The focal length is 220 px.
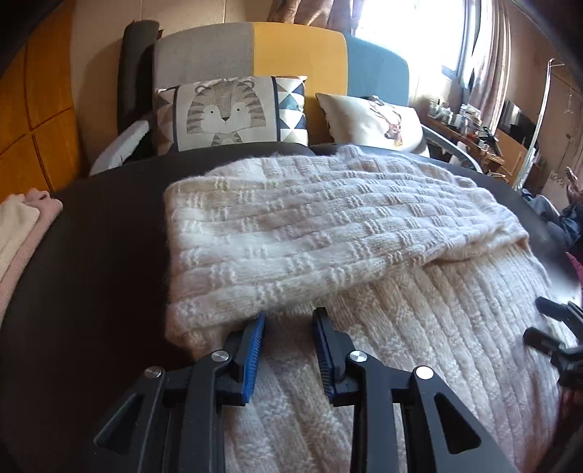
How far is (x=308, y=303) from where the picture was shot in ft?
0.421

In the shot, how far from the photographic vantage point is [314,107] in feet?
2.312

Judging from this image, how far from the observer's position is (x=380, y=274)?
131mm

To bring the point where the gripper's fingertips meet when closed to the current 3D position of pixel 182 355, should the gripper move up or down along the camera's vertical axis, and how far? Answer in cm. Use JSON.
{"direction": "down", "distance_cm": 2.5}

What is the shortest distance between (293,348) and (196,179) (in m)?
0.149

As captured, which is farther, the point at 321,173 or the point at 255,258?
the point at 321,173

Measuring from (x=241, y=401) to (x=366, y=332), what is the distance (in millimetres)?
82

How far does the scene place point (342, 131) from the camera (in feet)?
2.231

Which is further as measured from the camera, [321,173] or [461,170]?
[461,170]

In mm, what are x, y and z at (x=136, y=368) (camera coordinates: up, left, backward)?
(-70, 92, -101)

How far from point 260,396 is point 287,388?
0.014 meters

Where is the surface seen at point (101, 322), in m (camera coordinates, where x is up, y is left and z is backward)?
(-0.051, 0.138, -0.118)

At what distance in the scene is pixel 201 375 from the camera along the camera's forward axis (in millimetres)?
66

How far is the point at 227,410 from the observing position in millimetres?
84

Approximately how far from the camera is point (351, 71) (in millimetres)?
663

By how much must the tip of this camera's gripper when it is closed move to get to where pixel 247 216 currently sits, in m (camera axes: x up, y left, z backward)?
(0.062, 0.028, -0.027)

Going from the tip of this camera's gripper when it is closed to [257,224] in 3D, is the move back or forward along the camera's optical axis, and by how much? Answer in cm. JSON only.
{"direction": "forward", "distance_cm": 2.2}

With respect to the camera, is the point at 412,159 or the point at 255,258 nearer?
the point at 255,258

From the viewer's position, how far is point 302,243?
139 mm

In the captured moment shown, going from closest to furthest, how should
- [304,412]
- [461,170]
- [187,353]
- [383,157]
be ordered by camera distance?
[304,412]
[187,353]
[383,157]
[461,170]

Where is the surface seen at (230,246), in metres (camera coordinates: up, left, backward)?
(0.005, 0.035, -0.134)

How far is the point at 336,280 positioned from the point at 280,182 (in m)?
0.109

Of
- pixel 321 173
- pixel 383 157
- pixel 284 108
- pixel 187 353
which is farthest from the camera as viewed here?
pixel 284 108

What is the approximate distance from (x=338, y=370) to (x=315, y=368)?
36mm

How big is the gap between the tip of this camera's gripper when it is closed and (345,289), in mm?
39

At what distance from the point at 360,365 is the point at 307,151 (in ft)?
1.039

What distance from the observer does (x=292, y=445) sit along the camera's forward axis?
0.075 meters
